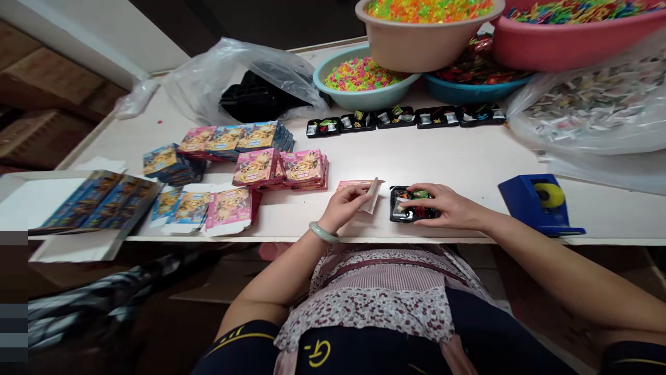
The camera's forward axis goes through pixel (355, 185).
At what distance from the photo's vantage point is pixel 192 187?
0.498 metres

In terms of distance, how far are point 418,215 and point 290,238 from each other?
304 mm

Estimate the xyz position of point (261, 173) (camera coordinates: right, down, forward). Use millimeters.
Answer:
(-218, -37, 384)

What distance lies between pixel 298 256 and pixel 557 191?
18.55 inches

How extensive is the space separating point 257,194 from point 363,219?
12.24 inches

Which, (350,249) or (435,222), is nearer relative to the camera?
(435,222)

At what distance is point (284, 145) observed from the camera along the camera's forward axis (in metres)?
0.504

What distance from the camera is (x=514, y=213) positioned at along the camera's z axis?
1.118ft

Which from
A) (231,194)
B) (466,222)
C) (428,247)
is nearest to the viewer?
(466,222)

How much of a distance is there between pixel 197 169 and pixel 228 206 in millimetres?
264

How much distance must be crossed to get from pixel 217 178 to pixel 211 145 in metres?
0.148

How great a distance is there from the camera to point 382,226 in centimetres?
38.1

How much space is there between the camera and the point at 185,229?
1.492ft

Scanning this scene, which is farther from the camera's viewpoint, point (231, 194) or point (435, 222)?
point (231, 194)

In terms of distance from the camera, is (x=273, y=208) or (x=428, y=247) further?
(x=273, y=208)

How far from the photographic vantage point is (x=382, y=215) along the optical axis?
15.54 inches

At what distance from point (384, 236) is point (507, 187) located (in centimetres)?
29.8

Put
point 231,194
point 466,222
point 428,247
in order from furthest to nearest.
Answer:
point 231,194 → point 428,247 → point 466,222

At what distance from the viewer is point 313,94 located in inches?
18.95

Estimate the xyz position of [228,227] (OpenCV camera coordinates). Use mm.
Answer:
(-311, 134, 406)

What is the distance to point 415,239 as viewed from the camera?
0.344 m

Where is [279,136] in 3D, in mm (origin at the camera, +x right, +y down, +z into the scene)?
(-220, -191, 478)

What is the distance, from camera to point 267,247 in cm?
64.7
